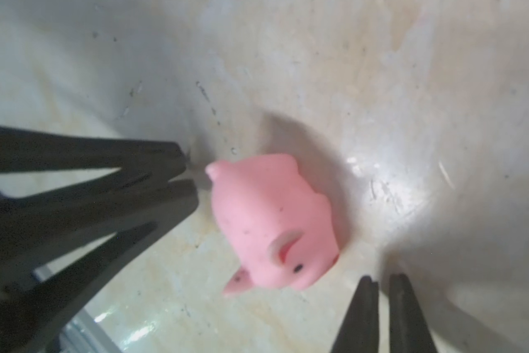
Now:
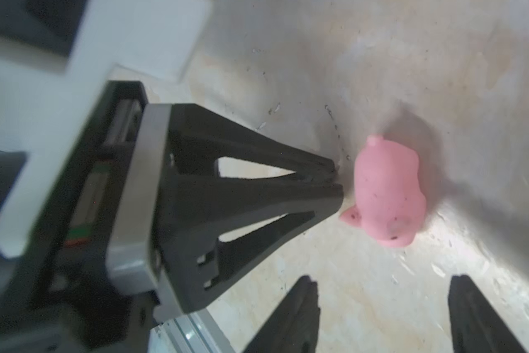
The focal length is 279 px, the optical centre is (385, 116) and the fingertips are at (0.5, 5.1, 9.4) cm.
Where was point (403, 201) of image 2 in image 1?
[278, 214]
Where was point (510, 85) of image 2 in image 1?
[421, 43]
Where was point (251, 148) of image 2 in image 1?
[39, 155]
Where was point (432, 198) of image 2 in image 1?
[338, 198]
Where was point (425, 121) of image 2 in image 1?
[320, 98]
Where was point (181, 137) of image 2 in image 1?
out of view
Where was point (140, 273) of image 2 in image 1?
out of view
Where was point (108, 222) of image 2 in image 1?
out of view
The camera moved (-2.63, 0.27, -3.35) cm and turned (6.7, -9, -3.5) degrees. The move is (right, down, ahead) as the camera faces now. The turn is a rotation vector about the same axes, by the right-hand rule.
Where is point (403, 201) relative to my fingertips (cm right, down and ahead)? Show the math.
Same point in image 1: (278, 214)
Lens distortion: small
Without the rotation = (278, 214) rotated by (-6.7, 9, 3.5) degrees = (315, 241)
Disparity in x = 315 - 403 = -88 px
Pixels from centre = 315 - 385 = -70 px
Depth = (focal length * move right - pixels from centre * move ahead) / disparity = (279 * (-2.63) - (-70) * (-3.35)) / (-88) = (-733.77 - 234.5) / (-88) = -968.27 / (-88) = 11.0 cm
Right of the camera ~ 0.7 cm
Down from the camera ~ 3.1 cm
From the fingertips = (right, down, depth) - fingertips = (0.7, 3.1, 11.0) - (0.5, 5.1, 9.4) = (0.2, -2.0, 1.6) cm
Would closing now pinch that exact spot? no
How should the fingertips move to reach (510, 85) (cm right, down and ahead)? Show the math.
Same point in image 1: (421, 43)
Lens distortion: small
Without the rotation = (421, 43) rotated by (-6.7, 9, 3.5) degrees = (469, 79)
Disparity in x = 469 - 510 = -41 px
Pixels from centre = 469 - 385 = 84 px
Depth = (focal length * move right - pixels from centre * move ahead) / disparity = (279 * (-2.63) - 84 * (-3.35)) / (-41) = (-733.77 - (-281.4)) / (-41) = -452.37 / (-41) = 11.0 cm
Right of the camera = (x - centre x) * depth / focal length = (510 - 385) * 11.0 / 279 = 4.9 cm
Down from the camera = (y - centre y) * depth / focal length = (85 - 116) * 11.0 / 279 = -1.2 cm
From the fingertips = (right, down, depth) - fingertips = (4.9, -1.2, 11.0) - (0.5, 5.1, 9.4) = (4.4, -6.3, 1.6) cm
Would closing now pinch that exact spot? no
